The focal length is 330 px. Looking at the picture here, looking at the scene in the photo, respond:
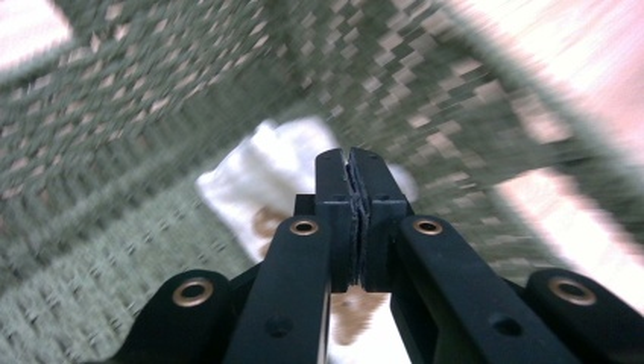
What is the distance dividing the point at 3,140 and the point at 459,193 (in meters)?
0.200

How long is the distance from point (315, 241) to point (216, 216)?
0.123 m

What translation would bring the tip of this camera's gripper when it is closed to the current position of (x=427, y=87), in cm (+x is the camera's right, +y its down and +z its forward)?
(2.7, -3.5, 0.3)

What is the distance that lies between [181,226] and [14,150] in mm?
81

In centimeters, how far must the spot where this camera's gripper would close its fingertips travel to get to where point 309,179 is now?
8.3

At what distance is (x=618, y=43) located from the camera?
0.858ft

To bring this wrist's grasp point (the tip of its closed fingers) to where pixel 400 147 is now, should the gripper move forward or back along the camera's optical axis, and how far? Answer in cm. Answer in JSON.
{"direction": "forward", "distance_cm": 4.6}

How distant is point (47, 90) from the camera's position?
139 millimetres

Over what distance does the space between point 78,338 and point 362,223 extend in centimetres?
15.7

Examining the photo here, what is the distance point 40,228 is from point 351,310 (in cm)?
16.6

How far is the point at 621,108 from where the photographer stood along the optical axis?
0.788ft

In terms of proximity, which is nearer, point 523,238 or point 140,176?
point 523,238

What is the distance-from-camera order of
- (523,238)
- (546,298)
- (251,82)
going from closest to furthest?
(546,298)
(523,238)
(251,82)

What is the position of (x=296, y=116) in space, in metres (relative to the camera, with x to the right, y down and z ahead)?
(-0.016, -0.041, 0.206)

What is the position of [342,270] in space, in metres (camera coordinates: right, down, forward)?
(0.005, 0.023, 0.086)

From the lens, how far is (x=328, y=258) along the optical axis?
67 mm

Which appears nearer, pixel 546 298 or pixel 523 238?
pixel 546 298

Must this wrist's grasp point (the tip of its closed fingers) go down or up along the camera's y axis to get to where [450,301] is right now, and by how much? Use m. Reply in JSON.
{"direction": "down", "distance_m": 0.018}

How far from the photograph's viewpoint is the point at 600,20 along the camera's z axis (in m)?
0.268

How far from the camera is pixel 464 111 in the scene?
4.24 inches

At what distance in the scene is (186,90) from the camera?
0.631ft

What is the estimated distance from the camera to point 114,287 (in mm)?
164

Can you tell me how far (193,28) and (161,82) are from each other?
35mm

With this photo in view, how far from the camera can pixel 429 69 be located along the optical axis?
0.357ft

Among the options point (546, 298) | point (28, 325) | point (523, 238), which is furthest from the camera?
point (28, 325)

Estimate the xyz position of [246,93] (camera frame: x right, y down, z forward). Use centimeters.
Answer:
(-4.8, -5.6, 20.8)
